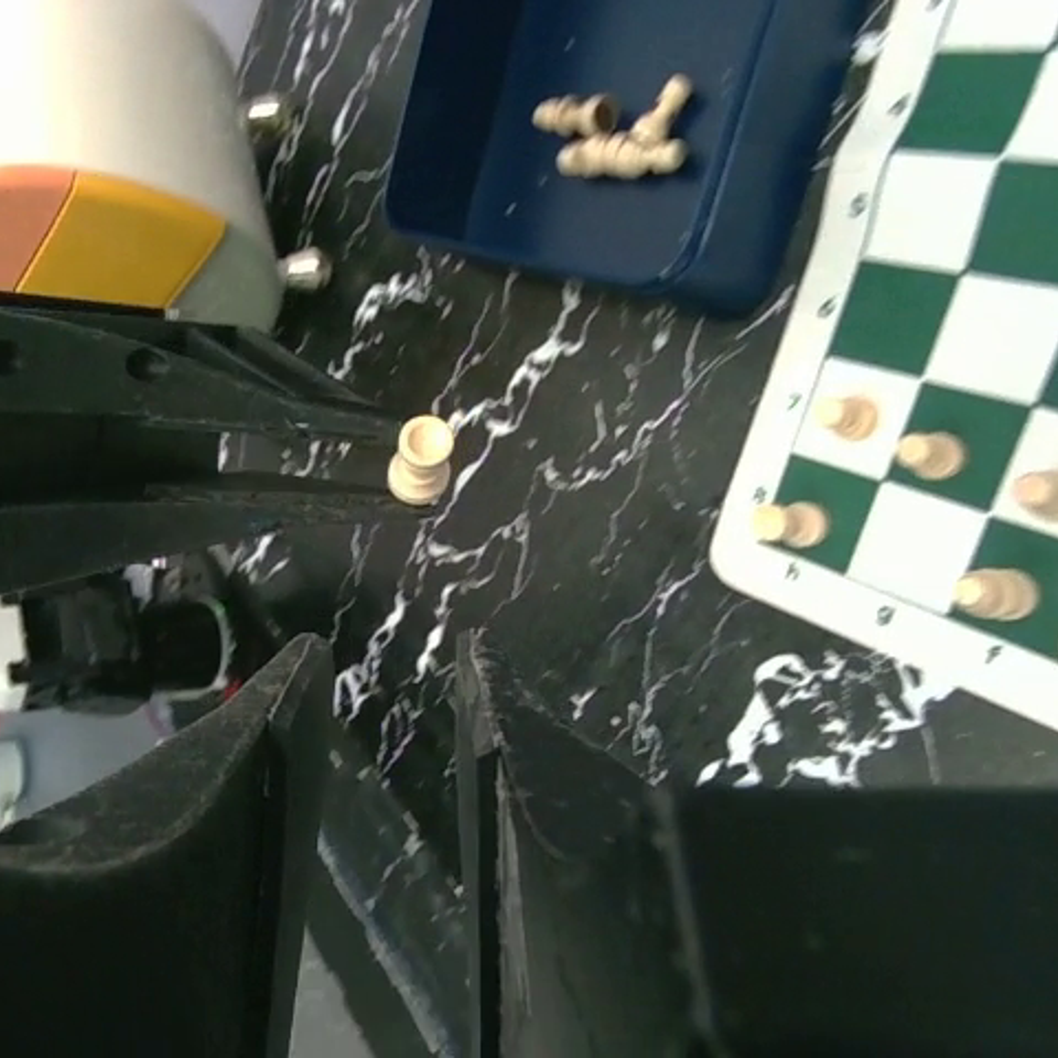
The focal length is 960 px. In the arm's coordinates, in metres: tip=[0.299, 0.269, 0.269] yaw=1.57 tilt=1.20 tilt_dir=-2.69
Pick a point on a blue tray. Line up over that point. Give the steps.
Blue tray: at (576, 45)
Spot straight below the gripper: (962, 650)
Error right in the image ≈ -0.144 m
Error up in the image ≈ 0.285 m
Image right, in the arm's axes = (cos(yaw), sin(yaw)) = (cos(1.57), sin(1.57)) = (0.001, 1.000)
Image up, in the arm's axes = (-sin(yaw), cos(yaw)) = (-1.000, 0.001)
Move = error right · image right + error up · image up = -0.144 · (0.001, 1.000) + 0.285 · (-1.000, 0.001) = (-0.285, -0.144) m
New position = tip + move = (0.299, 0.269) + (-0.285, -0.144) = (0.014, 0.125) m
Length of the move = √((-0.285)² + (-0.144)²) = 0.319 m
Lined up already (within 0.02 m)? 0.319 ≥ 0.02, so no
